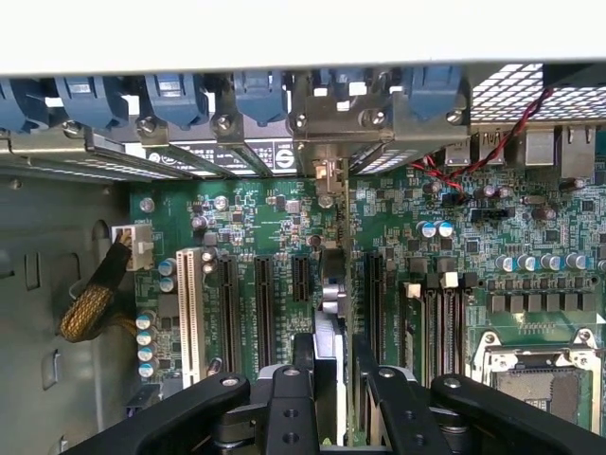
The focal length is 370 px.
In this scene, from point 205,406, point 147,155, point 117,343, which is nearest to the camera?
point 205,406

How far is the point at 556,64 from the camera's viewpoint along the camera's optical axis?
7.7 centimetres

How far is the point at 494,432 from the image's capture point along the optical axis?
3.45 inches

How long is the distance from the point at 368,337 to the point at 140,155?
0.503 feet

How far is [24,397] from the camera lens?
139 millimetres

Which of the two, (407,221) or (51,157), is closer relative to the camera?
(51,157)

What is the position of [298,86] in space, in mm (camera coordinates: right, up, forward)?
(-1, 38, 97)

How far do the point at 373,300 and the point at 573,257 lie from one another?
115 mm

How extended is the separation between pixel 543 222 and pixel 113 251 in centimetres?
22.6

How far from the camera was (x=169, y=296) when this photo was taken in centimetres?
20.8

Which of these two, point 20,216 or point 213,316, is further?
point 213,316

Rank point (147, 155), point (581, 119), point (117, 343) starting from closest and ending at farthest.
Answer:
point (147, 155)
point (581, 119)
point (117, 343)

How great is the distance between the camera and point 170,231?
0.690ft

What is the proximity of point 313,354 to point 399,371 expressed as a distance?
30 millimetres

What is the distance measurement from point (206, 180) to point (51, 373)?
115 millimetres

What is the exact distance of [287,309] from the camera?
0.699ft

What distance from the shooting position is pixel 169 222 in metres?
0.210

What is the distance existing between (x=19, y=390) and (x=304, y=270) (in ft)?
0.434

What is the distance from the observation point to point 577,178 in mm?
181

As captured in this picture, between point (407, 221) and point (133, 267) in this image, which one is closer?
point (133, 267)

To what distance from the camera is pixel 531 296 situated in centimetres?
20.6

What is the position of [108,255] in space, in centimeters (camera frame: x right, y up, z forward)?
(-8.4, -1.0, 16.1)

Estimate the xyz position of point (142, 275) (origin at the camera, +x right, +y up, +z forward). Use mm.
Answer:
(-91, -25, 212)
